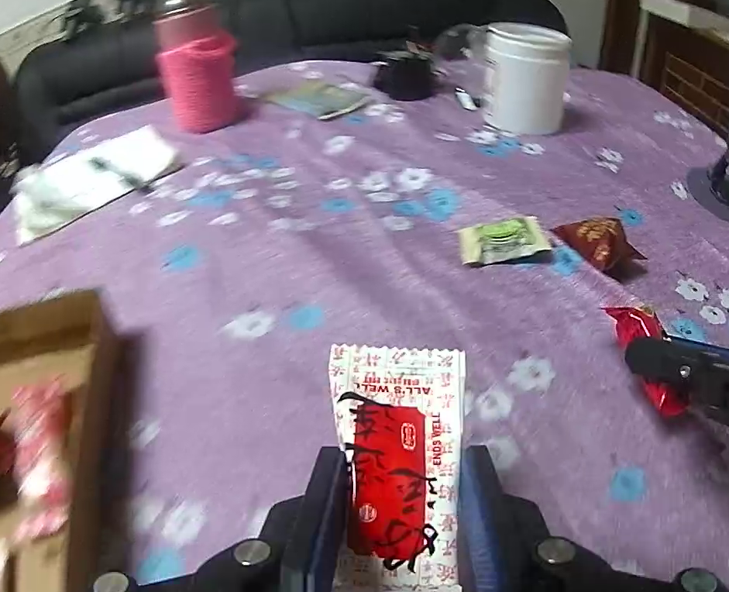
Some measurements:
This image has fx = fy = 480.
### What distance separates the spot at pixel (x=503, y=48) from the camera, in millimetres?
399 millimetres

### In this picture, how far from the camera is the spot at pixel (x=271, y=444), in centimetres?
21.0 centimetres

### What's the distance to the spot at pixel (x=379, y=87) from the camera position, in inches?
21.6 inches

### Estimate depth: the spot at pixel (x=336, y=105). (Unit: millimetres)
507 millimetres

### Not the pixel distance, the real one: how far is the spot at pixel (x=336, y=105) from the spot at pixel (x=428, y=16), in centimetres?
105.4 centimetres

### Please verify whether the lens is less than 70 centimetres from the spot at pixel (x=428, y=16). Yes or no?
no

